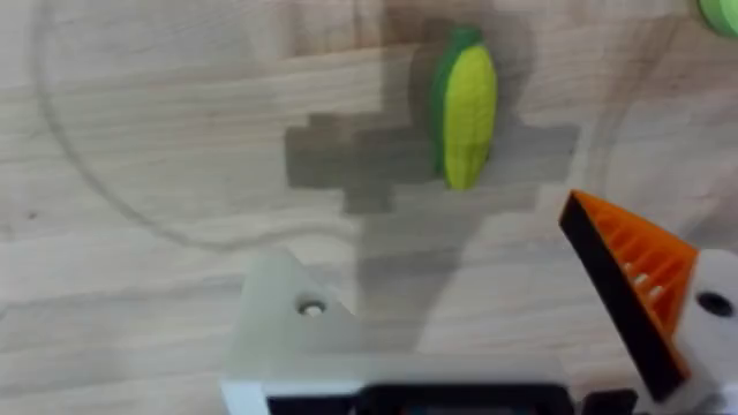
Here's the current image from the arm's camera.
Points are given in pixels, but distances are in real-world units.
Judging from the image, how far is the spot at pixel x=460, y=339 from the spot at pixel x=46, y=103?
About 12 inches
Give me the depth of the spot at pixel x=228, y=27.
About 9 inches
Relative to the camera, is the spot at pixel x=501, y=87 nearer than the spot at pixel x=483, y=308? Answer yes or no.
Yes
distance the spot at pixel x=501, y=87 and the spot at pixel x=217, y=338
About 10 inches
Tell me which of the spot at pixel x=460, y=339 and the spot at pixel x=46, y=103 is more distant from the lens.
The spot at pixel x=460, y=339
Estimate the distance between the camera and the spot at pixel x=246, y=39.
About 9 inches
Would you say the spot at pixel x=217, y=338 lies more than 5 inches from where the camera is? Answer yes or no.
Yes
